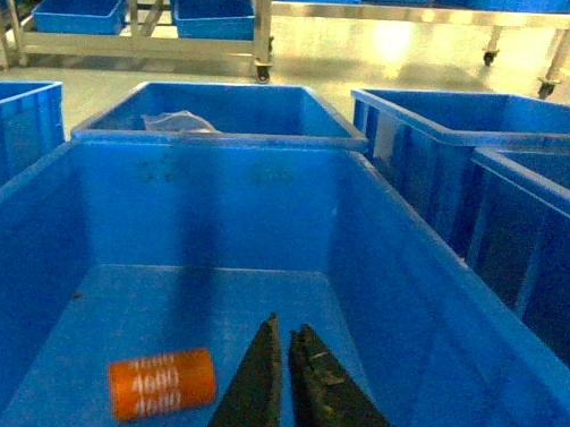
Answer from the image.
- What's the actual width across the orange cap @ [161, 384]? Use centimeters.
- around 4.4 cm
